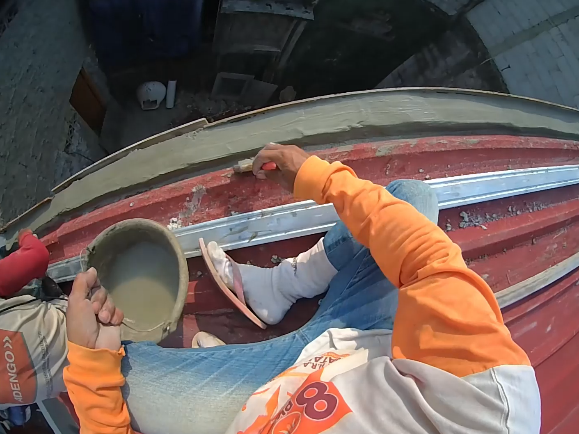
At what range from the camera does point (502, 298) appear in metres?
0.479

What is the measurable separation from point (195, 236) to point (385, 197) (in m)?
0.432

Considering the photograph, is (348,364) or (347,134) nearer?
(348,364)

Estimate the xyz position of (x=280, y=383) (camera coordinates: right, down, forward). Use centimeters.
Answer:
(-1.8, 22.3, 28.7)

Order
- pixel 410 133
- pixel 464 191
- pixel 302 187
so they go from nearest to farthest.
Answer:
pixel 302 187 → pixel 464 191 → pixel 410 133

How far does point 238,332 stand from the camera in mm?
584

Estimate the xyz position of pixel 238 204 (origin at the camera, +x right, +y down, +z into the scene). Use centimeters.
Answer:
(-12.2, -3.0, 59.6)

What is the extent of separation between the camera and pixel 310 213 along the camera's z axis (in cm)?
53.6

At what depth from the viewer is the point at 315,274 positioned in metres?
0.481

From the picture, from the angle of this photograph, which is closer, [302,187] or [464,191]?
[302,187]

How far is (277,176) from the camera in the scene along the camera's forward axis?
1.297ft

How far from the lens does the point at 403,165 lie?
55.8 cm

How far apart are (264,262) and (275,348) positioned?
24.7 centimetres

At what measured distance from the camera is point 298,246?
1.918 ft

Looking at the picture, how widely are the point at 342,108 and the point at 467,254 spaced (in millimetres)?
493

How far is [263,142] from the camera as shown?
1.869 feet

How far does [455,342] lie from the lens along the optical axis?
17.6 centimetres

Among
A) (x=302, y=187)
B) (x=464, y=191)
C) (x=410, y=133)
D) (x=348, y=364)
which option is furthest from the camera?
(x=410, y=133)

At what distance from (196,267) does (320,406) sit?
1.599 feet

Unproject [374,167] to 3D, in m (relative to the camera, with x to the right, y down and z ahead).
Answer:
(0.196, -0.118, 0.560)

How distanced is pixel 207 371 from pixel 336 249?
306 millimetres

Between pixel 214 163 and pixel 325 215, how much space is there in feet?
0.982

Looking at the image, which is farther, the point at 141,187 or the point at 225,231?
the point at 141,187
